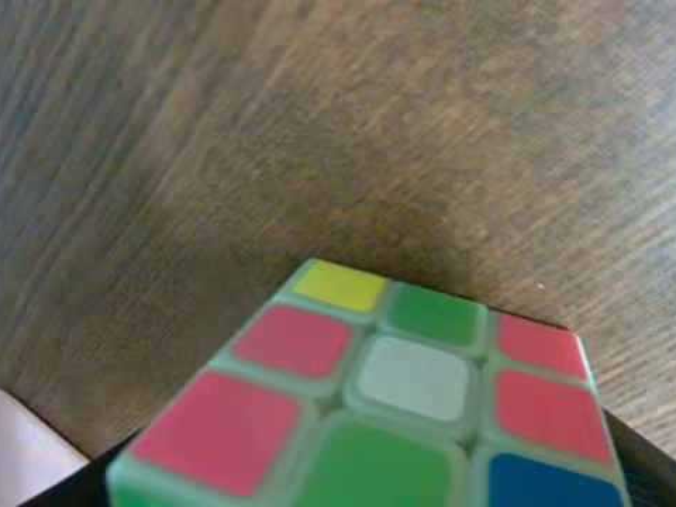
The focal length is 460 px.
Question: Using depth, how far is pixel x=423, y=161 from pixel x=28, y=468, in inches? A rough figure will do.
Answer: Approximately 6 in

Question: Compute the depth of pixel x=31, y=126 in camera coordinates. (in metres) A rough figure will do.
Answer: Approximately 0.11 m

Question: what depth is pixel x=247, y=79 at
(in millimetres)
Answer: Approximately 87 mm

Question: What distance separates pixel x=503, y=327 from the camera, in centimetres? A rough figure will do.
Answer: Approximately 8 cm

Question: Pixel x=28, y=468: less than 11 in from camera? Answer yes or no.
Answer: Yes

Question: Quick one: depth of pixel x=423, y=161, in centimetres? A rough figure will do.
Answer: Approximately 8 cm

